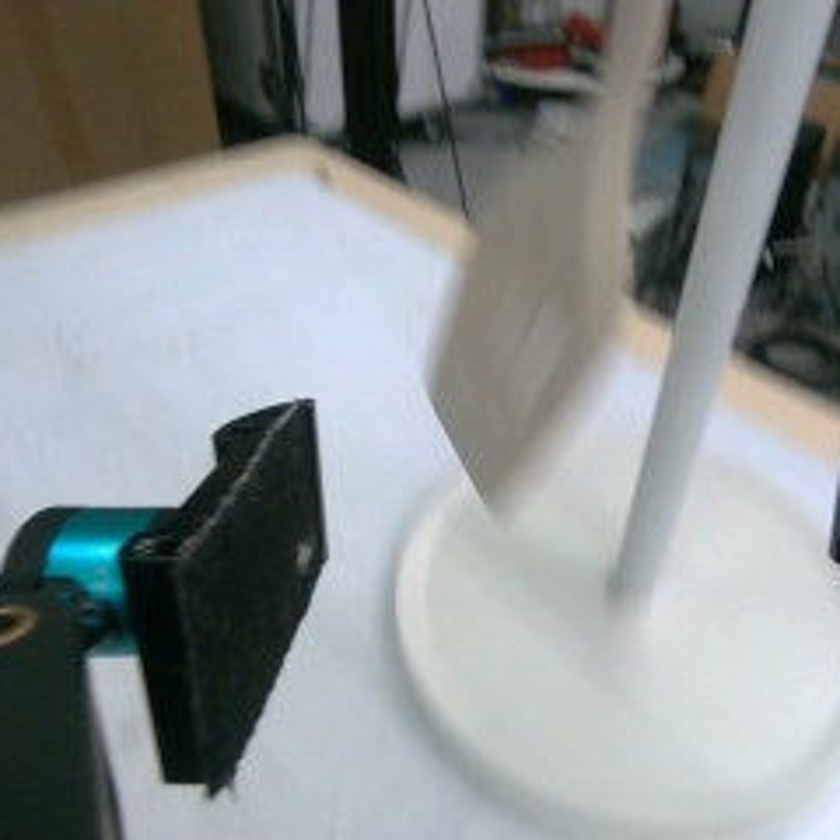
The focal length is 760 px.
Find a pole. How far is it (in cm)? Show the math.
Position in the image: (712, 295)
Endpoints: (684, 289), (745, 307)
Size in the image = √((745 − 684)² + (307 − 289)²) = 64 px
Real size ≈ 1.9 cm
Distance = focal length × real size ÷ size in the image = 760 × 1.9 ÷ 64 = 22.6 cm
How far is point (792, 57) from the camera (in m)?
0.181
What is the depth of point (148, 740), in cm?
27.8
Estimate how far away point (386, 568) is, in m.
0.346
